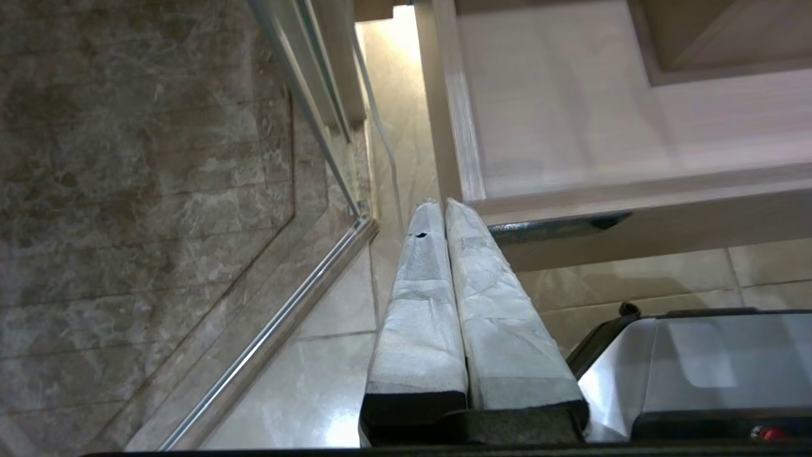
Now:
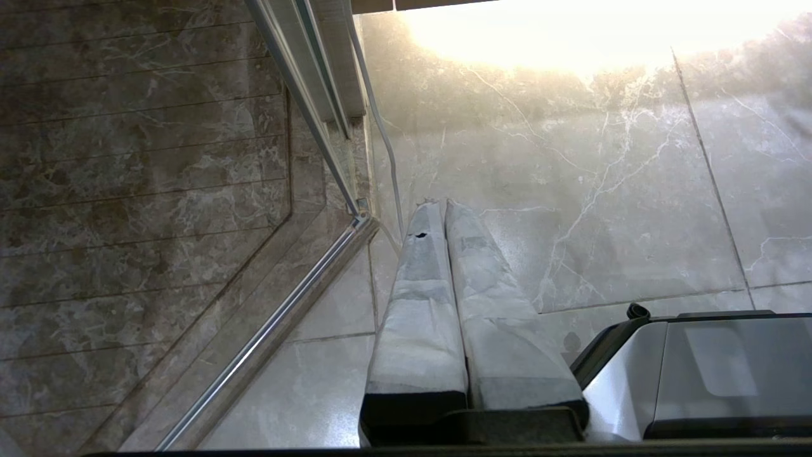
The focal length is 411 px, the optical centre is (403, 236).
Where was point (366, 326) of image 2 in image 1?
[368, 325]
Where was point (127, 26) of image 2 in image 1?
[133, 32]
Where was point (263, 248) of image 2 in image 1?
[267, 249]
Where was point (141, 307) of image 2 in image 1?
[148, 306]
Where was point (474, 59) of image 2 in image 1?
hidden
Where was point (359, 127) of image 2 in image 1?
[360, 131]
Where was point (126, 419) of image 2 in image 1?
[134, 415]
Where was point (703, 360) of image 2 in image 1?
[690, 355]
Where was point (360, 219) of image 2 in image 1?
[361, 221]
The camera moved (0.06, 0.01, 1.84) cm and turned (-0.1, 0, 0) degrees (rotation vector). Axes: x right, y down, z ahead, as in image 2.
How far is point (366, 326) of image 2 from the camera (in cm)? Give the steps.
In image 1: (368, 325)
Lens distortion: small
Without the rotation = (368, 325) rotated by (0.1, 0, 0) degrees = (368, 324)
Disparity in x = 368 - 366 = 2 px, too small to triangulate
Estimated depth ~ 63.0 cm
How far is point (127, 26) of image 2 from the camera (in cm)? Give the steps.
In image 1: (133, 32)
Lens distortion: small
Without the rotation = (133, 32) rotated by (0.1, 0, 0) degrees = (133, 31)
Disparity in x = 133 - 127 = 6 px, too small to triangulate
Estimated depth ~ 76.3 cm
